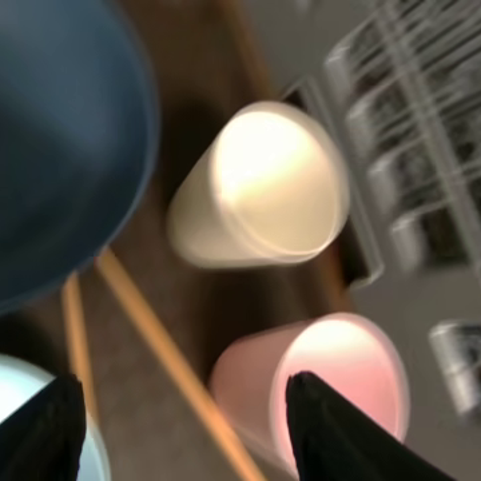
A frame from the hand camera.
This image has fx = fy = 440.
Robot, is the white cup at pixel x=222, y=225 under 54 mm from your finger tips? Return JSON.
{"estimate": false}
